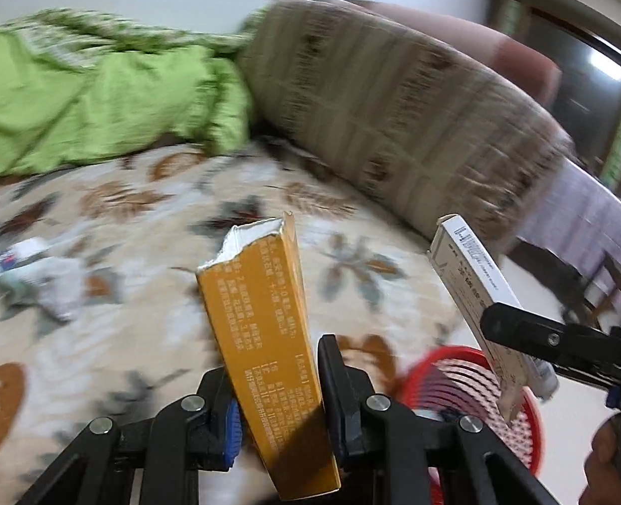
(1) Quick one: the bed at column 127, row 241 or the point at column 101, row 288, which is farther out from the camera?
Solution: the bed at column 127, row 241
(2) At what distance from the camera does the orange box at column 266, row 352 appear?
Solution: about 3.0 in
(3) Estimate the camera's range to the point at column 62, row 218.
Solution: about 13.5 in
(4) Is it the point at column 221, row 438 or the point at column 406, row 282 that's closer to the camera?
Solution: the point at column 221, row 438
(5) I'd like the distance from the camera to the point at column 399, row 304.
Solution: about 15.3 in
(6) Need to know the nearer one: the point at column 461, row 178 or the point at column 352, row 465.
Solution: the point at column 352, row 465
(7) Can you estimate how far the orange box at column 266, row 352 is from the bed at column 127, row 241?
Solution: about 13.9 in
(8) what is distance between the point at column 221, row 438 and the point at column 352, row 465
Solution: about 1.4 in
